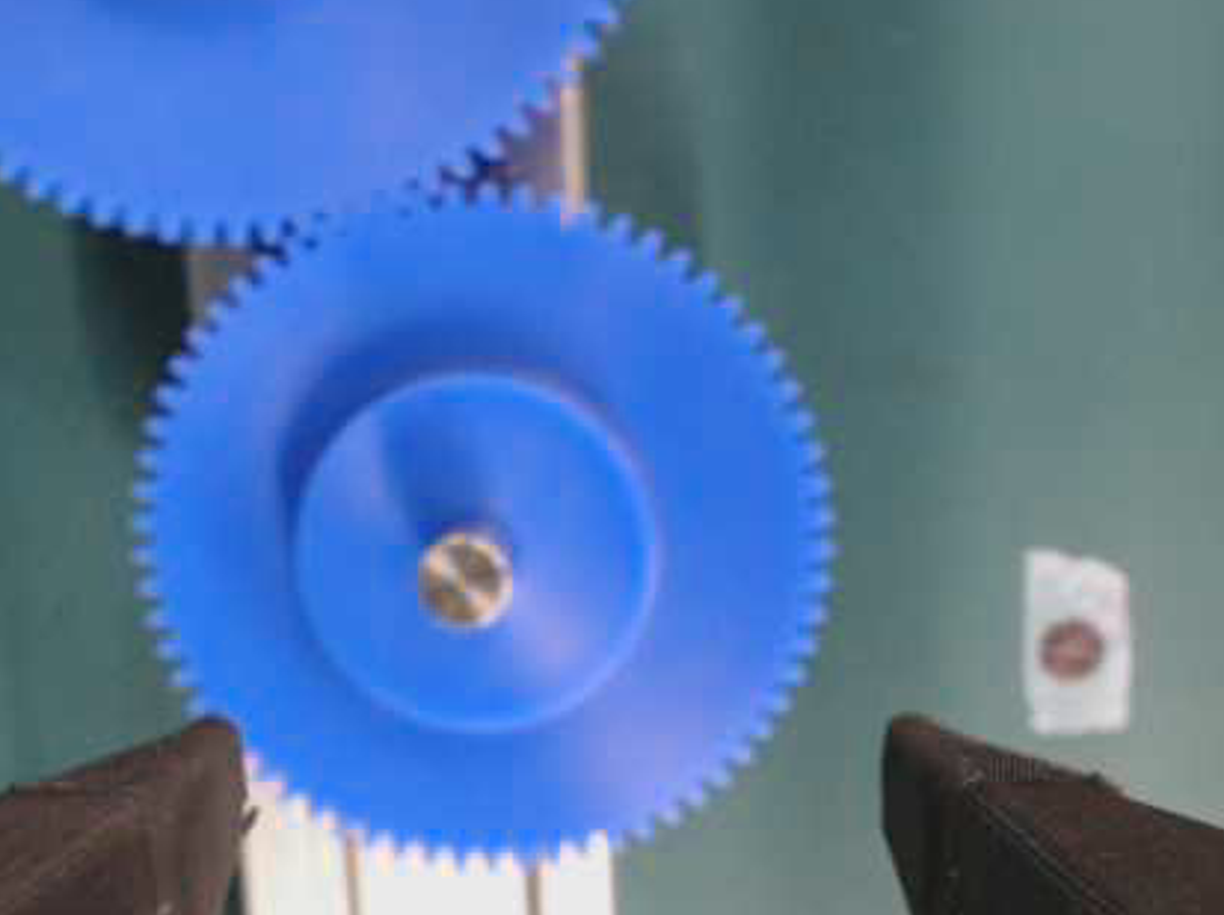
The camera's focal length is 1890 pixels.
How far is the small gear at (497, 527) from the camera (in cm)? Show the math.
Physical span ≈ 9.9 cm
Opposite edges: (140, 527), (828, 527)
Apparent span = 828 - 140 = 688 px
Depth = focal length × physical span / apparent span = 1890 × 9.9 / 688 = 27.2 cm
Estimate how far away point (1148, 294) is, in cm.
31.6
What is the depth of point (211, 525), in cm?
27.1
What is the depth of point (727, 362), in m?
0.26
